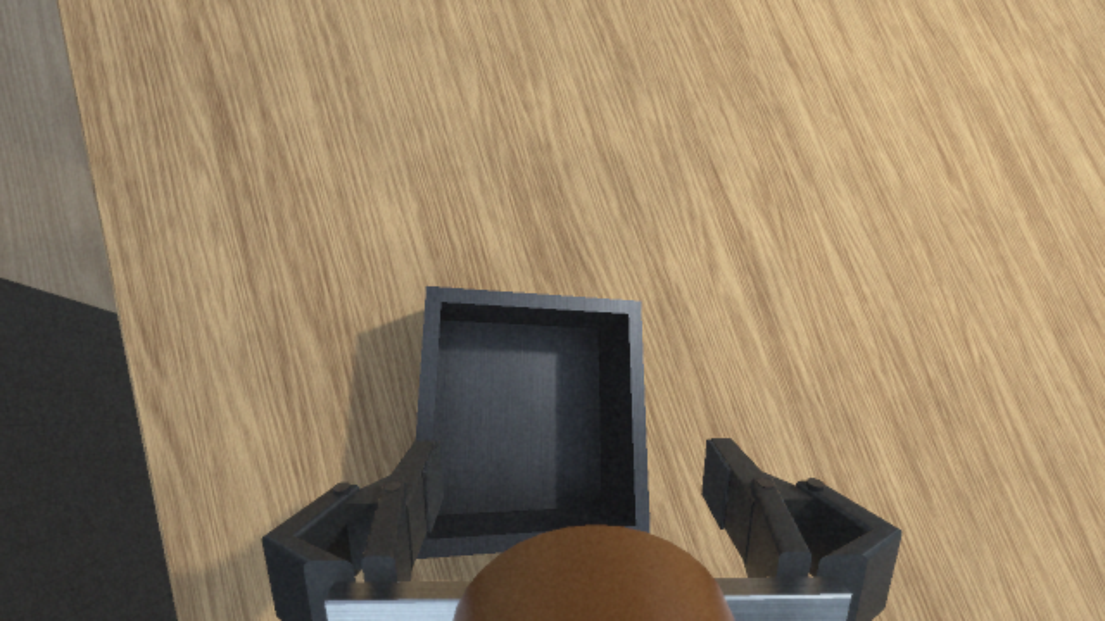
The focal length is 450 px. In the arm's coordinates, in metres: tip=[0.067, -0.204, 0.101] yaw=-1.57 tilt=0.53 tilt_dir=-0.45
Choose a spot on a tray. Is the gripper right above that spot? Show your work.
Tray: pixel (532, 416)
Where the gripper would land: (531, 450)
Offset right in the picture: about 0.000 m
Offset up in the picture: about 0.017 m
Picture right, in the arm's axes = (cos(yaw), sin(yaw)) = (cos(-1.57), sin(-1.57)) = (0.001, -1.000)
Picture up, in the arm's axes = (-sin(yaw), cos(yaw)) = (1.000, 0.001)
Move = offset right * picture right + offset up * picture up = 0.000 * (0.001, -1.000) + 0.017 * (1.000, 0.001) = (0.017, 0.000) m
Target = tip + move = (0.067, -0.204) + (0.017, 0.000) = (0.084, -0.204) m
Length of the move = sqrt(0.017^2 + 0.000^2) = 0.017 m
Lined up (within 0.02 m)? 0.017 < 0.02, so yes
